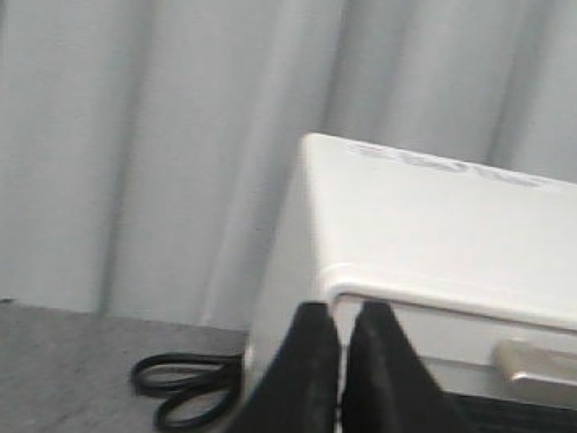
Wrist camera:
The distance between the lens and the spot at [83, 398] is 56.1 cm.
From the lens, the spot at [132, 315] is about 66.6 cm away.
From the camera's viewpoint, the farther of the spot at [114, 120] and the spot at [538, 380] is the spot at [114, 120].
The range from the camera to the spot at [534, 398] is 34.8 cm.
In this image, the depth of the spot at [396, 102] is roughly 61.7 cm.
The spot at [26, 292] has a depth from the camera of 64.5 cm.
The segment joining the spot at [538, 380] and the spot at [26, 292] has a length of 43.1 cm.
